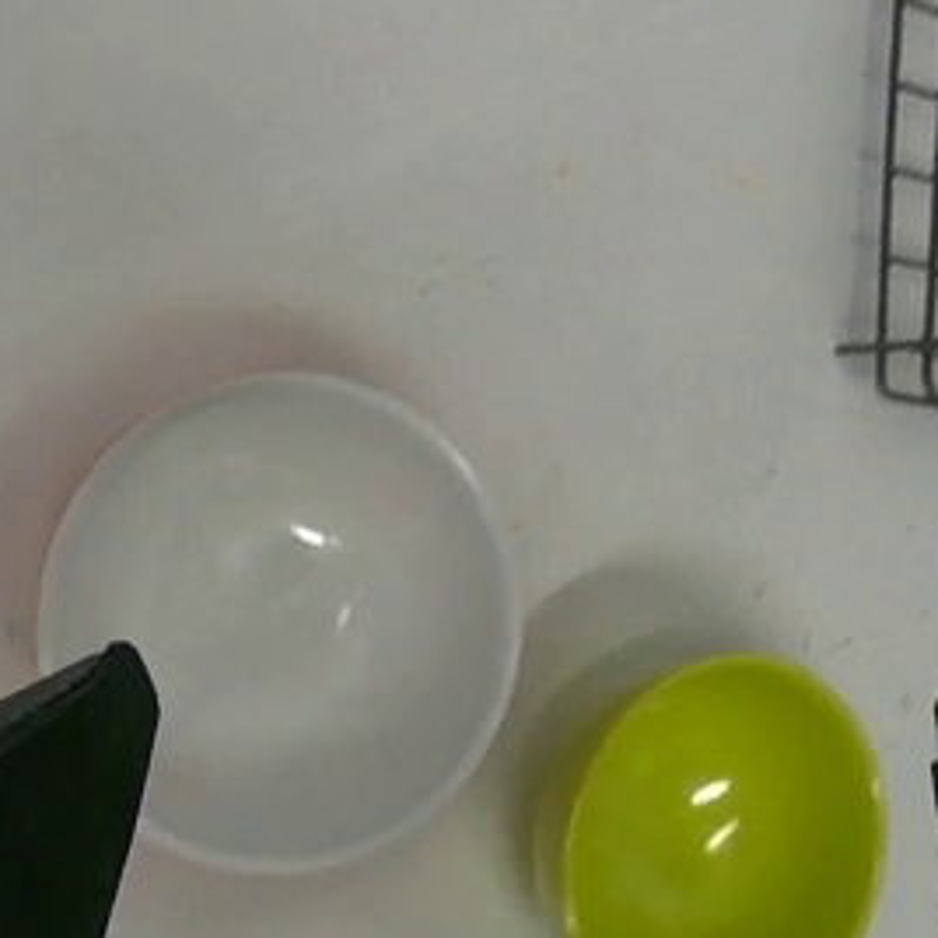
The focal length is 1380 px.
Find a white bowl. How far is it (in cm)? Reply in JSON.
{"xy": [292, 544], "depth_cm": 37.3}
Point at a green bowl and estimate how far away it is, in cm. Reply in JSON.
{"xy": [719, 859], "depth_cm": 42.8}
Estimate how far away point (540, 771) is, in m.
0.42
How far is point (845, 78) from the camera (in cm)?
47.5
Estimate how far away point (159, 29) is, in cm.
35.6
